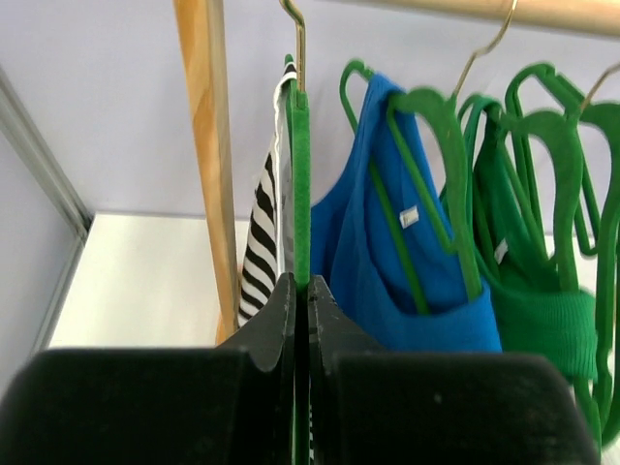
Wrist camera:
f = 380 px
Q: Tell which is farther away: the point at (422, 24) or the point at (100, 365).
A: the point at (422, 24)
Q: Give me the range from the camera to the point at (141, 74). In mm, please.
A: 498 mm
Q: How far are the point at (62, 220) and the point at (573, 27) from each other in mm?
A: 771 mm
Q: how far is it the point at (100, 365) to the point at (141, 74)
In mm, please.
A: 558 mm
